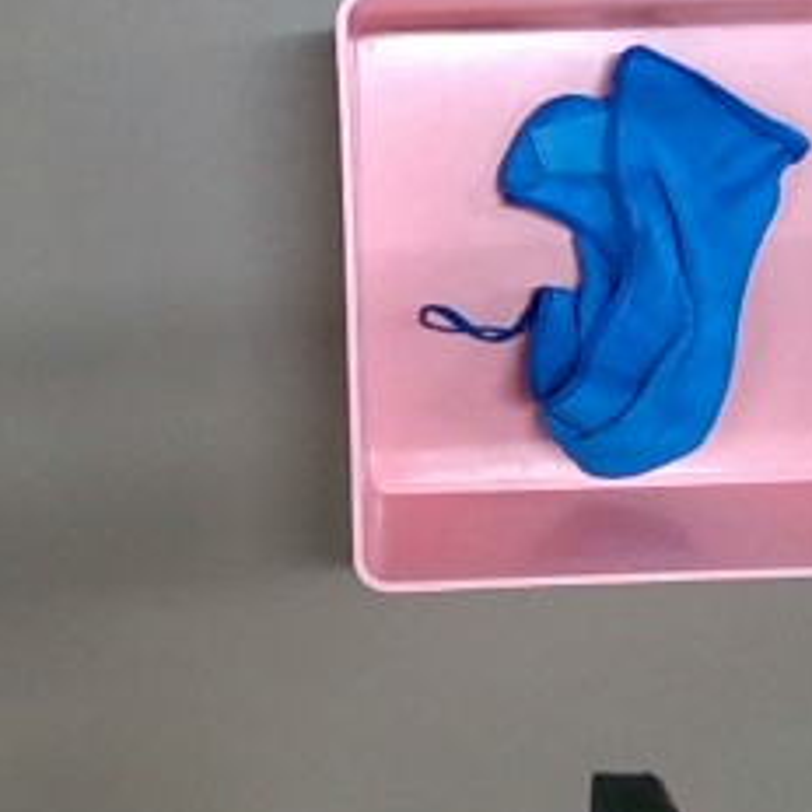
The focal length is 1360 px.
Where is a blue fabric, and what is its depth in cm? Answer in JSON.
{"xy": [659, 173], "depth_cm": 59.6}
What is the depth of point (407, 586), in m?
0.56
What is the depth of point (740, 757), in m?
0.67
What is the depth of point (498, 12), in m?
0.59
